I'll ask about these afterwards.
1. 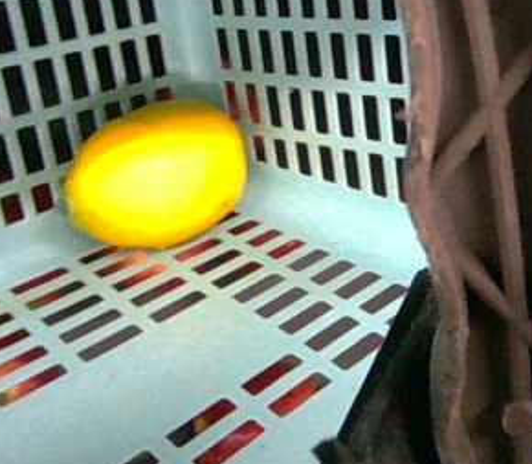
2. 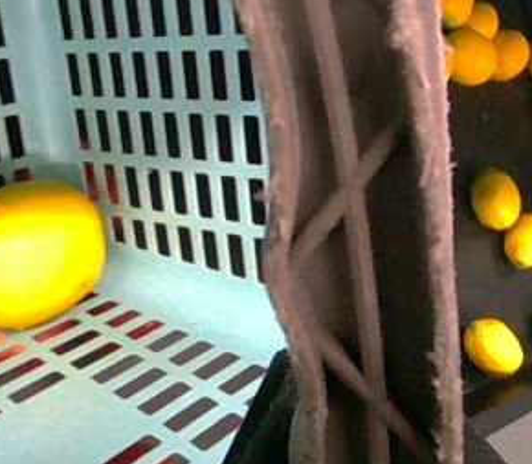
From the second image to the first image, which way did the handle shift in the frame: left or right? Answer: Right
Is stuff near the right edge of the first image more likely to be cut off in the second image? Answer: No
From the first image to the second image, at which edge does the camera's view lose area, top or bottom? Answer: Bottom
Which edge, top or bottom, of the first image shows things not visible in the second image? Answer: Bottom
